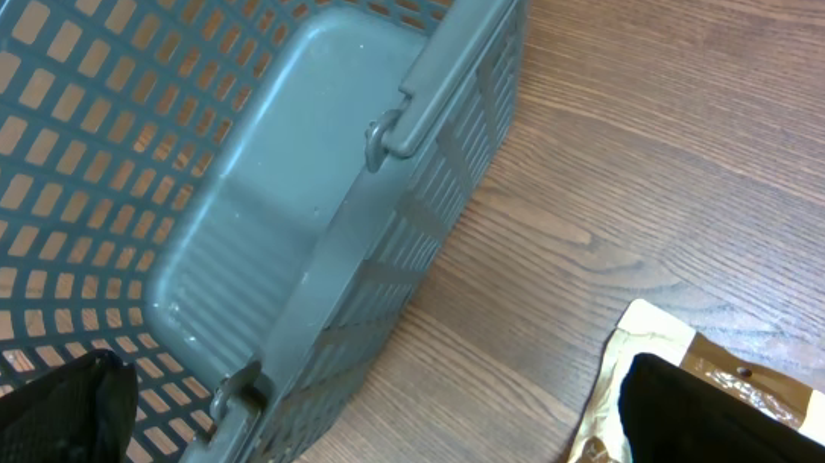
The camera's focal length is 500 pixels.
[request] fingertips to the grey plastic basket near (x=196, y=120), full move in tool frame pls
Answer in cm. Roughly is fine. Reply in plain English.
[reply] The TCP reaches the grey plastic basket near (x=196, y=120) after a tool-frame translation of 15 centimetres left, 5 centimetres down and 35 centimetres forward.
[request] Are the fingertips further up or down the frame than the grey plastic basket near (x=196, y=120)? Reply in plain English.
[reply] In the frame, the fingertips appear further down.
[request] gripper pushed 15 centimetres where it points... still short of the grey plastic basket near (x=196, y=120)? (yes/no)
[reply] yes
